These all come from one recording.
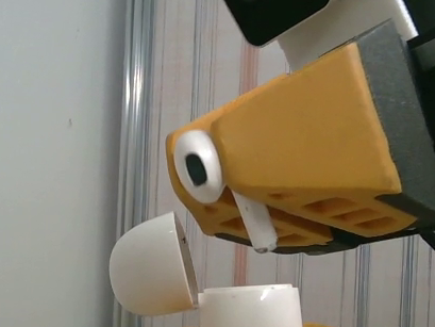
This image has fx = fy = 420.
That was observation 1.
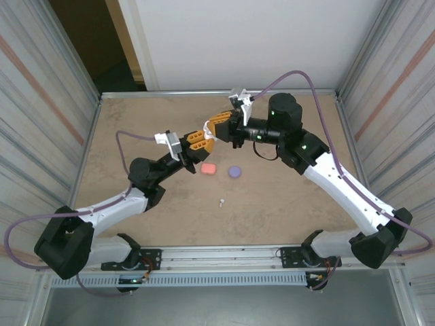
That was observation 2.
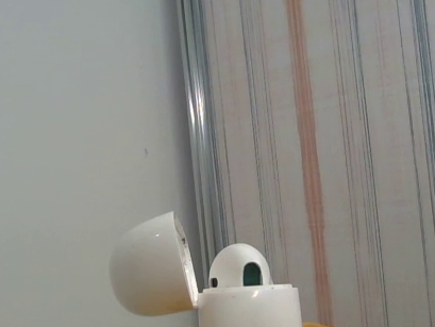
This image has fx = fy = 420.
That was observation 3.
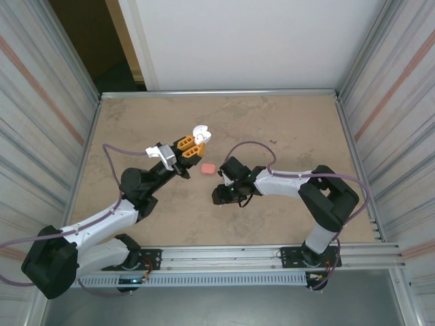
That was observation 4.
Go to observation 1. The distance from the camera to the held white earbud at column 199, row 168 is 9.0 centimeters.
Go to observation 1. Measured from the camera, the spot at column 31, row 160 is 74.3 centimeters away.
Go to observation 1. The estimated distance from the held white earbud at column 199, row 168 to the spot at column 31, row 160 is 72.7 centimeters.
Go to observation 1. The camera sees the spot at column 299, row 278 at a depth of 72.5 centimeters.
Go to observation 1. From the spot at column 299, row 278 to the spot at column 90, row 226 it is 44.1 centimeters.
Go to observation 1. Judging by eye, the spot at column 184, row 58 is 87.1 centimeters from the camera.
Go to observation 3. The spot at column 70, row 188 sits 74.3 centimeters from the camera.
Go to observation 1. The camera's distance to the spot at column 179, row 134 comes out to 9.7 centimeters.
